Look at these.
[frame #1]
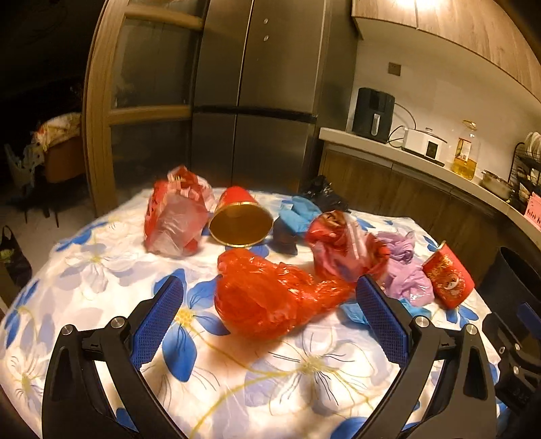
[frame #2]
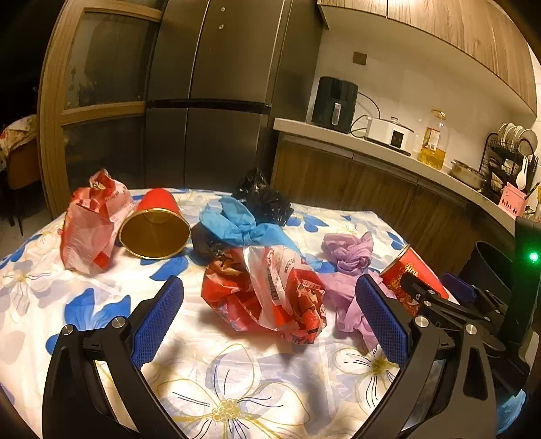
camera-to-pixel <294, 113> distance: 0.991 metres
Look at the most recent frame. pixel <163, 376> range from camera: 0.103 metres
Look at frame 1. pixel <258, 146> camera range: 0.874 metres
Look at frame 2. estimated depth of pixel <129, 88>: 0.785 metres
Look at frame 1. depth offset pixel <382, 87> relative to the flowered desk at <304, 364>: 0.856 metres
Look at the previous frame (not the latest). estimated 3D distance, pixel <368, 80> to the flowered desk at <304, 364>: 1.502 metres
